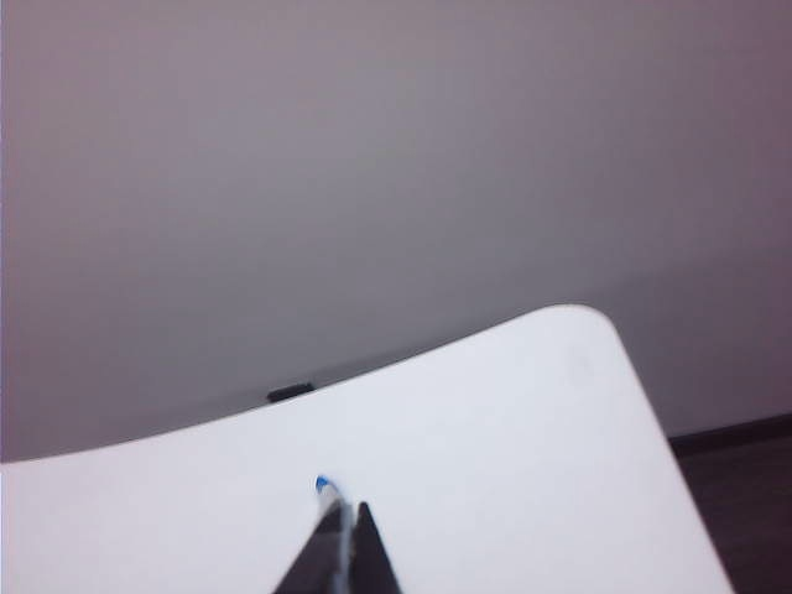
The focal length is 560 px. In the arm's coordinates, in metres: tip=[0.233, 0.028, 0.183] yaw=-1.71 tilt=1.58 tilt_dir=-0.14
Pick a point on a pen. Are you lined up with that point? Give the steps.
Pen: at (324, 486)
Going straight down, the gripper lands: below the picture
Offset right in the picture ≈ -0.153 m
Offset up in the picture ≈ 0.237 m
Picture right, in the arm's axes = (cos(yaw), sin(yaw)) = (cos(-1.71), sin(-1.71)) = (-0.139, -0.990)
Picture up, in the arm's axes = (-sin(yaw), cos(yaw)) = (0.990, -0.139)
Move = offset right * picture right + offset up * picture up = -0.153 * (-0.139, -0.990) + 0.237 * (0.990, -0.139) = (0.256, 0.119) m
Goal = tip + move = (0.233, 0.028) + (0.256, 0.119) = (0.489, 0.147) m
Distance to move = sqrt(0.256^2 + 0.119^2) = 0.282 m
Lined up (within 0.02 m)? 0.282 >= 0.02, so no
